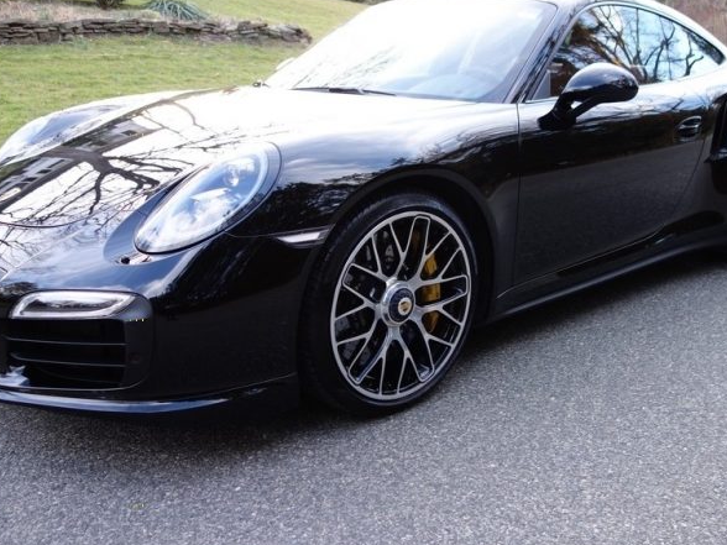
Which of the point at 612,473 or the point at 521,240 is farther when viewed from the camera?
the point at 521,240

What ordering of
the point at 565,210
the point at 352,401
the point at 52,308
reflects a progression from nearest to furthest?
the point at 52,308 → the point at 352,401 → the point at 565,210

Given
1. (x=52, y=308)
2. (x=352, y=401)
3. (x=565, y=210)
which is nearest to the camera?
(x=52, y=308)

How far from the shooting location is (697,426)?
2.58 metres

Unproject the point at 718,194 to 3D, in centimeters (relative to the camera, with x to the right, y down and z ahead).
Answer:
(172, -38, 385)

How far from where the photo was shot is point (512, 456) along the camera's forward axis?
241cm

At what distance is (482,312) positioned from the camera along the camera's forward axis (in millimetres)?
2953

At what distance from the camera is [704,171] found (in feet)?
12.2

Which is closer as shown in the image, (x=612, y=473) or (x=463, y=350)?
(x=612, y=473)

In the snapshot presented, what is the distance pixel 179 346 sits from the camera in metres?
2.18

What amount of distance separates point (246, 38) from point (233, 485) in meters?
11.8

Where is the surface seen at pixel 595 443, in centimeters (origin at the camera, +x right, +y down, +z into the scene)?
(72, 53, 248)

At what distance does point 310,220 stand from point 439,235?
54 cm

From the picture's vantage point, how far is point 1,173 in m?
2.84

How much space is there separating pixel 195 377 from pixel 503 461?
93 cm

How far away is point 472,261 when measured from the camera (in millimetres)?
2791

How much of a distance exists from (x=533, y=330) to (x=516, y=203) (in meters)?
0.74

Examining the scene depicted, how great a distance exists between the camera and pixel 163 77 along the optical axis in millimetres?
10116

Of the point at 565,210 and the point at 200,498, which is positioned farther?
the point at 565,210

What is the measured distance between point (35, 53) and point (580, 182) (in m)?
9.36

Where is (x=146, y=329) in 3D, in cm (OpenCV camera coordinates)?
(-57, 15, 214)

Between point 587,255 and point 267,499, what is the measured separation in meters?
1.73

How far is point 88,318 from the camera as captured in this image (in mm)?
2139
